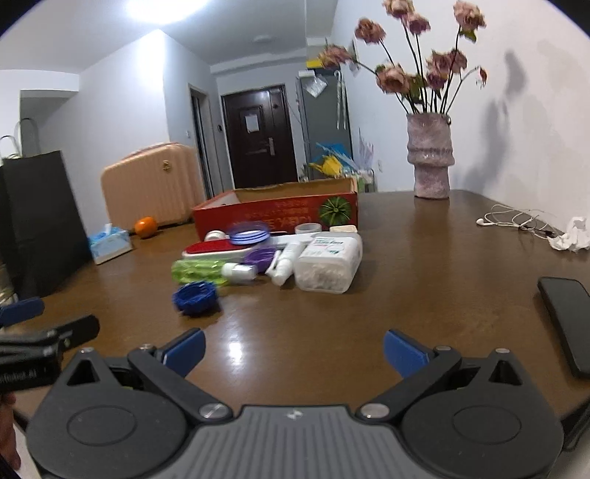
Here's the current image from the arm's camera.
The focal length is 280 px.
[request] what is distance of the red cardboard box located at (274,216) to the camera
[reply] 49.0 centimeters
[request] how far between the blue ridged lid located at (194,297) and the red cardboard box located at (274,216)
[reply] 24.3 centimeters
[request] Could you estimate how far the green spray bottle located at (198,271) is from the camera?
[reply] 36.1 centimeters
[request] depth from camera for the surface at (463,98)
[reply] 65.5 centimeters
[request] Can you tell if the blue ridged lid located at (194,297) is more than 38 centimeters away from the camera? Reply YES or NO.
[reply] NO
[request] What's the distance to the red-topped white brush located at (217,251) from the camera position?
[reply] 40.9 centimeters
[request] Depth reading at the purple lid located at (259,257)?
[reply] 38.2 centimeters
